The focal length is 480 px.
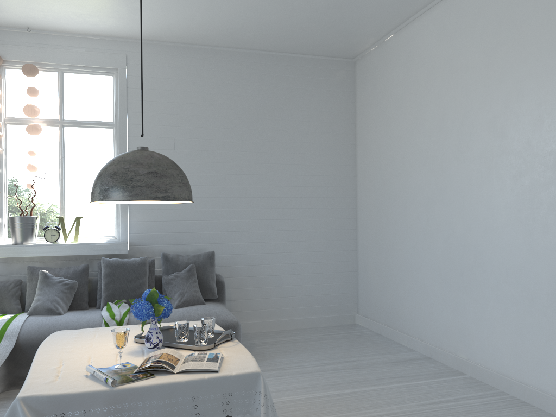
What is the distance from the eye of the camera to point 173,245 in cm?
601

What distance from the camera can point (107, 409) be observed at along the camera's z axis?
2168 mm

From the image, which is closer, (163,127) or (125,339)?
(125,339)

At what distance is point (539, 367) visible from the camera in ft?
12.2

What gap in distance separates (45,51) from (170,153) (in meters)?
1.81

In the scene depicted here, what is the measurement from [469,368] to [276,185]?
322 centimetres

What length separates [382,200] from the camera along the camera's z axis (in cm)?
602

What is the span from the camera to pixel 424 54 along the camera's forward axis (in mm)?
5125

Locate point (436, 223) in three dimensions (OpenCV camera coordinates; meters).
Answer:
(1.63, 0.06, 4.97)

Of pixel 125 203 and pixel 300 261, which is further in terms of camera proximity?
pixel 300 261

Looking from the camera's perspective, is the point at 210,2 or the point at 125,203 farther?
the point at 210,2

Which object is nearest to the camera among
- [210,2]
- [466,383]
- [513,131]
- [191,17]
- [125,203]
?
[125,203]

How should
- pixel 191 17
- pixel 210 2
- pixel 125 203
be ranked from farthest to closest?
pixel 191 17 > pixel 210 2 > pixel 125 203

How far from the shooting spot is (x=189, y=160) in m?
6.07

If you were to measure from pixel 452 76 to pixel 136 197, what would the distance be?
3.48m

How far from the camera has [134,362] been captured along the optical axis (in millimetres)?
2626

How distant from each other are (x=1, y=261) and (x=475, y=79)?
17.5 ft

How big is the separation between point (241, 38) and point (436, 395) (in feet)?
14.7

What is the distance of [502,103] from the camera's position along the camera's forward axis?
4.06 metres

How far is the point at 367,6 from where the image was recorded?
197 inches

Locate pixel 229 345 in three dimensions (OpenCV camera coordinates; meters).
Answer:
(-0.30, 0.79, 2.96)

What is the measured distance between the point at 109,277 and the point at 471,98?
4.06 m

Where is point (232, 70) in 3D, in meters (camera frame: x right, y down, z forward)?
(-0.59, -1.90, 6.23)
